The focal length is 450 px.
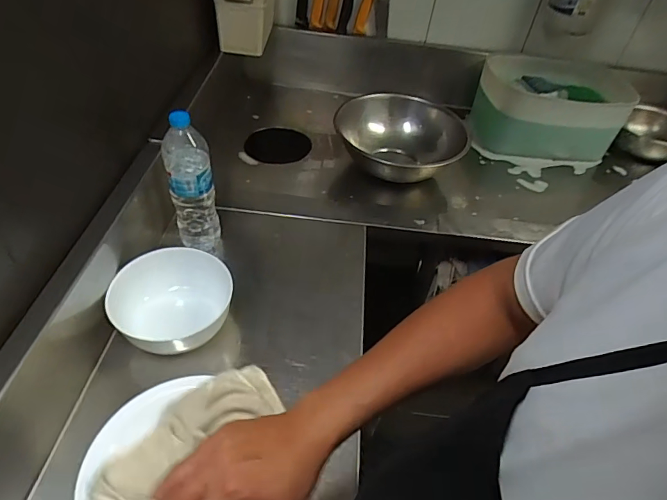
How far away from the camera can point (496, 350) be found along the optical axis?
45.3cm

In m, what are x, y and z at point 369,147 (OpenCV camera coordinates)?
(0.099, -0.278, 1.216)

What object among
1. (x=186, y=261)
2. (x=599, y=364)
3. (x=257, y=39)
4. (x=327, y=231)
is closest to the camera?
(x=599, y=364)

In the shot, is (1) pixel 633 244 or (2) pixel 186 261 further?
(2) pixel 186 261

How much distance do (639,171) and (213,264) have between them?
4.240 feet

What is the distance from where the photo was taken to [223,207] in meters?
0.967

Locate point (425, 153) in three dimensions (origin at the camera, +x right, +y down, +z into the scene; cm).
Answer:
(25.3, -26.5, 122.9)

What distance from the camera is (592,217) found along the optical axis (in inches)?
13.57

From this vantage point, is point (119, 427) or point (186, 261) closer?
point (119, 427)

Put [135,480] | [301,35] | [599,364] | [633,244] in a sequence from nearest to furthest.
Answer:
1. [599,364]
2. [633,244]
3. [135,480]
4. [301,35]

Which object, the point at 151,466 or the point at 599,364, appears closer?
the point at 599,364

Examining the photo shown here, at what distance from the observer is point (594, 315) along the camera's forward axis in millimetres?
272

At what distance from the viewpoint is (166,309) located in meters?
0.794

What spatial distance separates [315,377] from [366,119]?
0.757 m

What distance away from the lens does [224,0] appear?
1136 millimetres

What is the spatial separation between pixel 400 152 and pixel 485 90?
341mm

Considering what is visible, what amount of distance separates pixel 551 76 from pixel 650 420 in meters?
1.484

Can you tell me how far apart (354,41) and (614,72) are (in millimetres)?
853

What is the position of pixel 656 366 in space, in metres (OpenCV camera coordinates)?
(0.161, 0.058, 0.223)

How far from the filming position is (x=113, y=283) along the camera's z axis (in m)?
0.707

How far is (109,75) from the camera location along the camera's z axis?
1.279 m

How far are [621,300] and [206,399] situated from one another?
362 millimetres

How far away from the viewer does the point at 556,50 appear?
1.347 meters
